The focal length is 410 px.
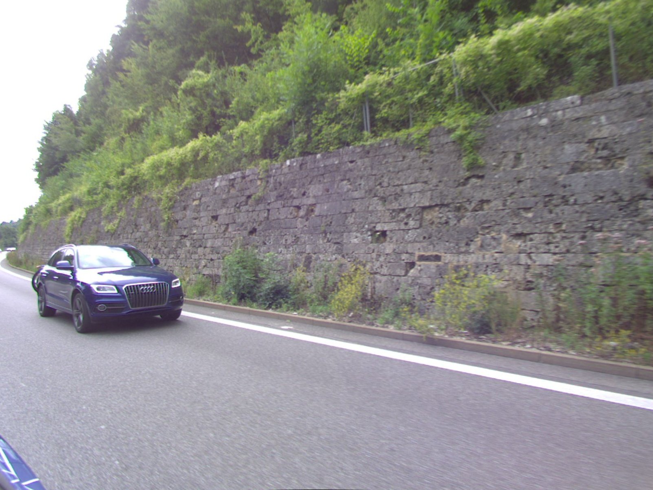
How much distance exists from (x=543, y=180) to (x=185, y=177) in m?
12.8

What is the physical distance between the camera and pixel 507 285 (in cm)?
603

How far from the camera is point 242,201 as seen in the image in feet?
39.9

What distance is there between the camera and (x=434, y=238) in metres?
7.70

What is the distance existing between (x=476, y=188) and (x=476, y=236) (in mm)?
882

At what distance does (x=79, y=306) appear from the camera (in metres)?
8.40

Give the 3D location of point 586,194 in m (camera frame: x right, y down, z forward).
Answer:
(3.91, -0.73, 6.19)

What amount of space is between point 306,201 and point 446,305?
14.8ft

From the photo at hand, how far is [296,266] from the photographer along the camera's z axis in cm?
989

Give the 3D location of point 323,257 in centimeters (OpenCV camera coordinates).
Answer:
(-8, 29, 940)

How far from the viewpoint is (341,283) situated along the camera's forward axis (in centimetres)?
888

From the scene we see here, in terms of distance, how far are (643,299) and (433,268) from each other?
10.2 feet

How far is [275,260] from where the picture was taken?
31.7 ft

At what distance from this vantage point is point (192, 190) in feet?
47.6

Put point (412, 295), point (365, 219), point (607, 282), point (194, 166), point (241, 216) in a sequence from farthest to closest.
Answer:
1. point (194, 166)
2. point (241, 216)
3. point (365, 219)
4. point (412, 295)
5. point (607, 282)

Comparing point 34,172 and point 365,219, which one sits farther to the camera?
point 34,172

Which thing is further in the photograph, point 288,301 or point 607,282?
point 288,301

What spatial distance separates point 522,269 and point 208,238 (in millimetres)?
9407

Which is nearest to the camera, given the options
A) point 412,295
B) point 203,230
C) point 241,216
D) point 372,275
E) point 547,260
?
point 547,260

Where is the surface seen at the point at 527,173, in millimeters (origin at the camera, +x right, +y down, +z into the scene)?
(3357, -1159, 6866)

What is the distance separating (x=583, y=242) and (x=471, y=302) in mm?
1849

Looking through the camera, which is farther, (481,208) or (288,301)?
(288,301)

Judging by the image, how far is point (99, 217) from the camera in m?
21.6
